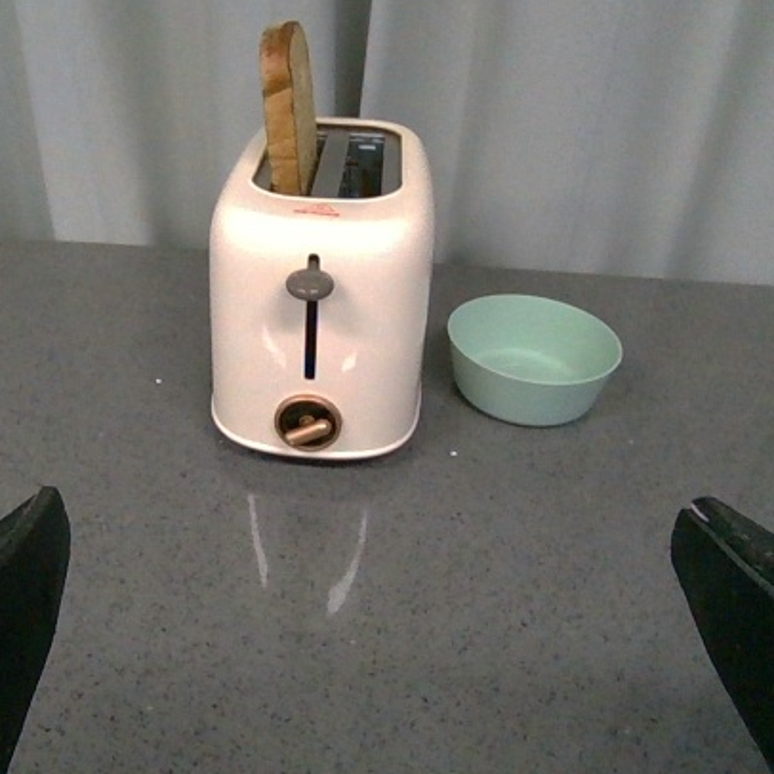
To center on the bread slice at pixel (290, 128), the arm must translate left.
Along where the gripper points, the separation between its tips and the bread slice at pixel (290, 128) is 367 millimeters.
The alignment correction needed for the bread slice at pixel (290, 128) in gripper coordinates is 12 millimeters left and 34 millimeters down.
